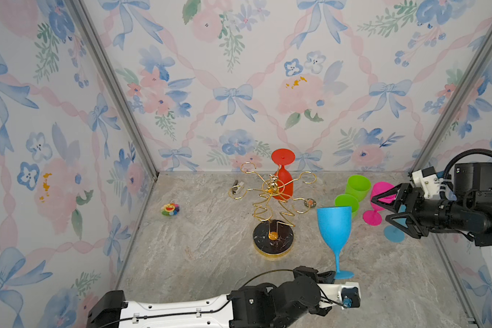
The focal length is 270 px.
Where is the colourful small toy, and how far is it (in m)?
(171, 209), 1.085 m
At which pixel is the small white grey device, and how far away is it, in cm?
(237, 184), 116.7 cm
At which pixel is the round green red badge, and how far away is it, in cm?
(311, 203), 112.2 cm
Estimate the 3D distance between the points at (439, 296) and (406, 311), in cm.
13.1
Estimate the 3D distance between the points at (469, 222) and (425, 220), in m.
0.10
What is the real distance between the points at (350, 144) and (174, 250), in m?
0.83
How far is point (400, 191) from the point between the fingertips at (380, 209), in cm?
9.4
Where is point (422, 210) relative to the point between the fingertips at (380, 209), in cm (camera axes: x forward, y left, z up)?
-10.2, -4.4, 0.0
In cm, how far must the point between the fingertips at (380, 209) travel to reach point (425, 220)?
11.6
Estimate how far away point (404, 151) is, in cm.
118.7
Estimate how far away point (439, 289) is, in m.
0.90
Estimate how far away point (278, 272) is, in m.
0.52
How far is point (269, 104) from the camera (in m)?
1.01
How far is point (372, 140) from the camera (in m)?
1.14
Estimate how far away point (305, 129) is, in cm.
109.8
